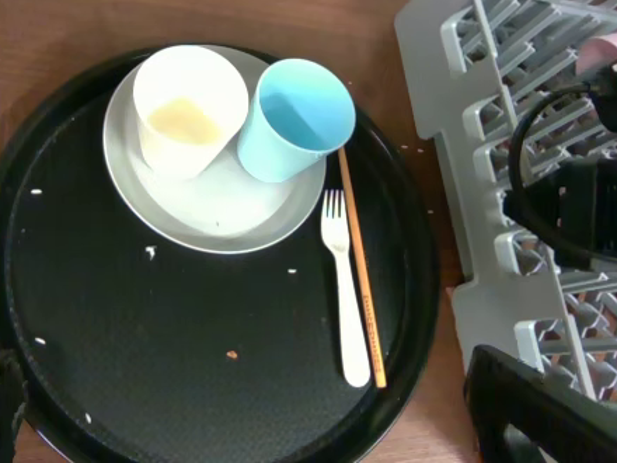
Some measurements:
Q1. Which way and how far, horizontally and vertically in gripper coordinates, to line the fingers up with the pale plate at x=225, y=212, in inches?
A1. left by 0.8 in, then down by 3.7 in

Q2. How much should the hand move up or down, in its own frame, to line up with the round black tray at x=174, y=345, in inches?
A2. down by 6.4 in

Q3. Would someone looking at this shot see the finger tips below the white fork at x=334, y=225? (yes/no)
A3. yes

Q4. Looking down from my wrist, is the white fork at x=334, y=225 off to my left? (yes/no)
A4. no

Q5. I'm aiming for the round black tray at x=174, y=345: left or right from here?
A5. left

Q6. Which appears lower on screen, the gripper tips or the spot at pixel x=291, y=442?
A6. the spot at pixel x=291, y=442

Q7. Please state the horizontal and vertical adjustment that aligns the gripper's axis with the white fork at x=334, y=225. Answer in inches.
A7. right by 2.9 in, then down by 4.5 in

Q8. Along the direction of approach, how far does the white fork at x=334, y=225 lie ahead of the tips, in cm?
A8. about 28.1 cm

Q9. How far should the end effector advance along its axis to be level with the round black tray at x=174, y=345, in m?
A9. about 0.184 m

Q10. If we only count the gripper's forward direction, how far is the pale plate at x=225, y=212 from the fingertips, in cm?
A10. about 26.5 cm

